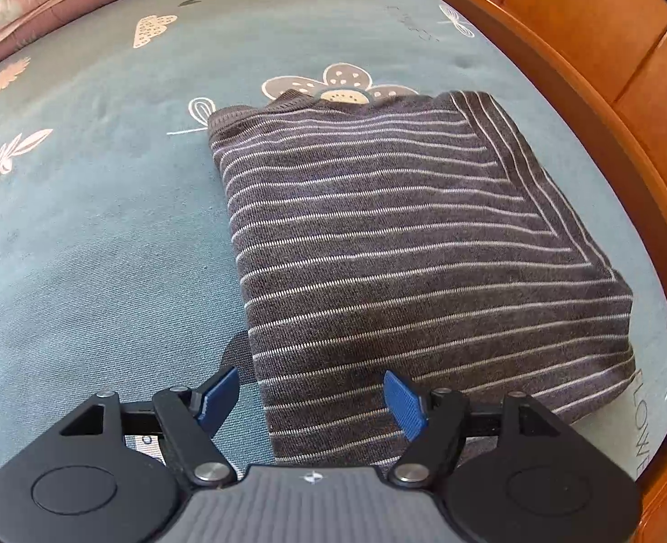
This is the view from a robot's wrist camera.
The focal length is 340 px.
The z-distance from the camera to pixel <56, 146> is 253 millimeters.
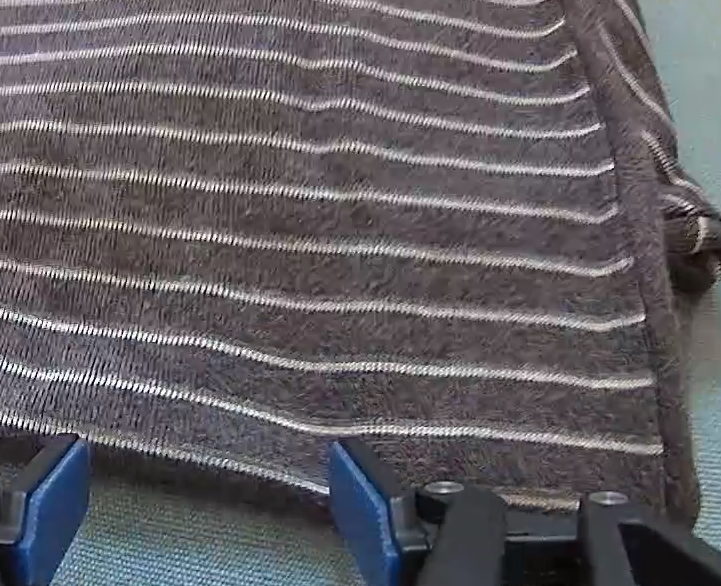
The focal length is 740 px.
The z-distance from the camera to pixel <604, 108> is 211 millimeters.
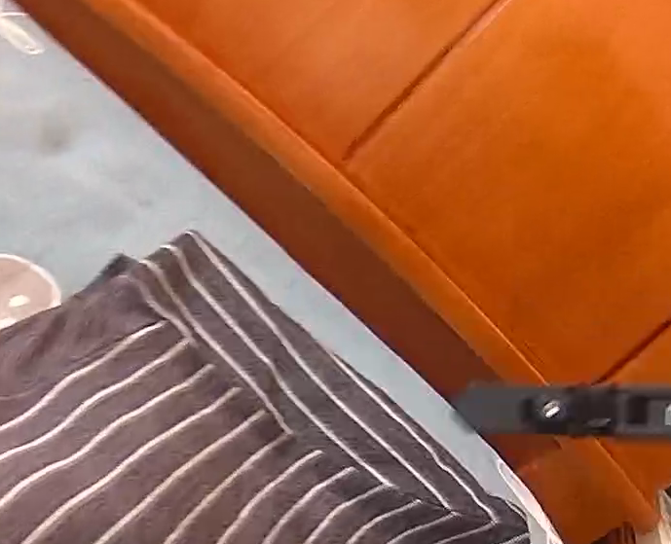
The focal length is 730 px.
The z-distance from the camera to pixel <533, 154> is 507 millimeters.
